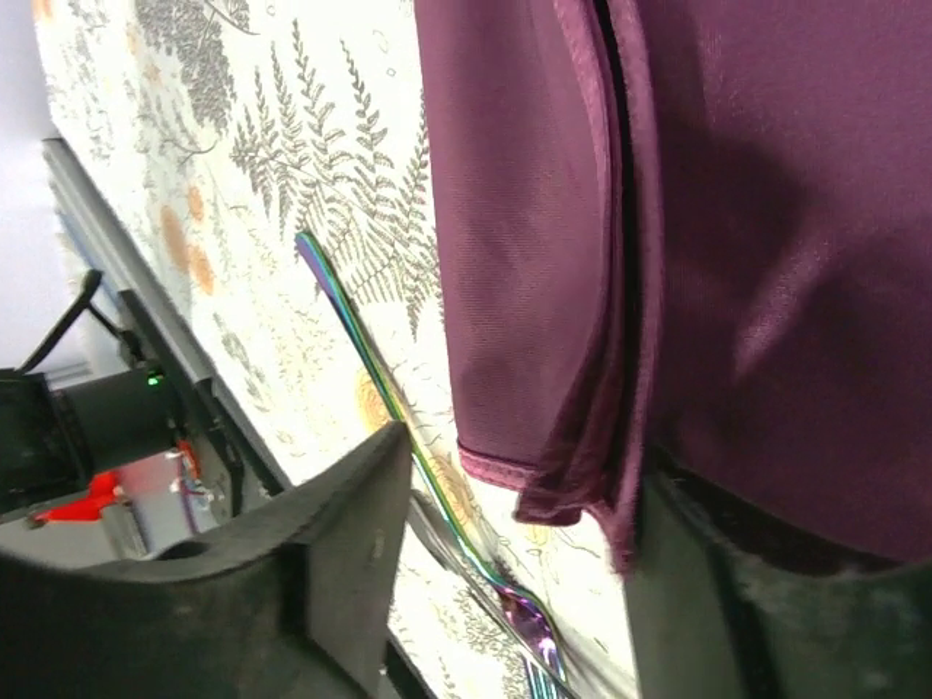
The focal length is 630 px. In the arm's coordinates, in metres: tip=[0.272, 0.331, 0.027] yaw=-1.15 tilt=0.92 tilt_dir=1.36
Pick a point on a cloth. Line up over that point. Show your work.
Cloth: at (781, 195)
Going straight down, the gripper lands at: (522, 427)
Error right in the image ≈ 0.049 m
Error up in the image ≈ 0.058 m
Image right, in the arm's axes = (cos(yaw), sin(yaw)) = (cos(-1.15), sin(-1.15)) = (0.408, -0.913)
Image up, in the arm's axes = (-sin(yaw), cos(yaw)) = (0.913, 0.408)
Move = error right × image right + error up × image up = 0.049 × (0.408, -0.913) + 0.058 × (0.913, 0.408) = (0.073, -0.021) m
Goal = tip + move = (0.272, 0.331) + (0.073, -0.021) = (0.345, 0.310) m
Distance to move = √(0.073² + (-0.021)²) = 0.076 m
Already lined up (within 0.02 m)? 0.076 ≥ 0.02, so no
